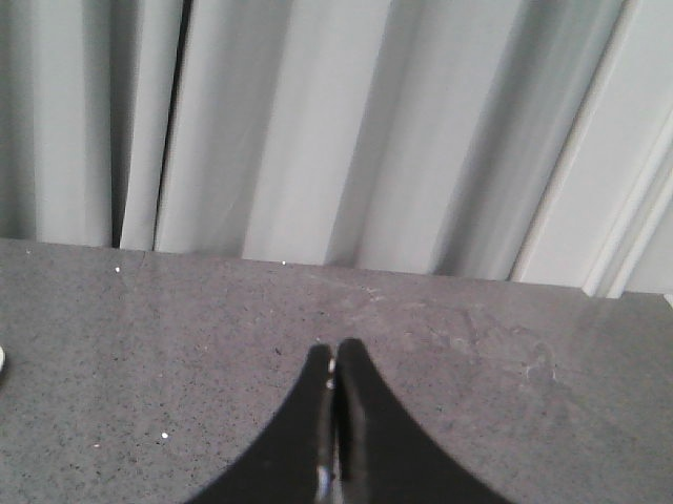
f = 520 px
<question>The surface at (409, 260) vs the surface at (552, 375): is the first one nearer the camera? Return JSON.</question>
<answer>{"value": false}</answer>
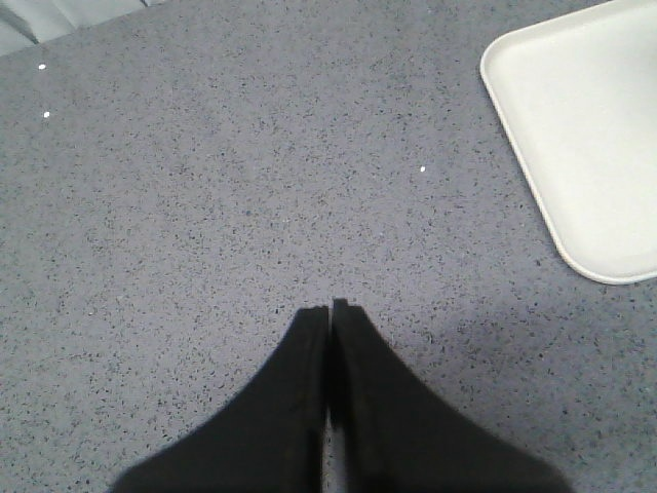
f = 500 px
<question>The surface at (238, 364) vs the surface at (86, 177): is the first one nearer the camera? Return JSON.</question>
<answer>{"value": true}</answer>
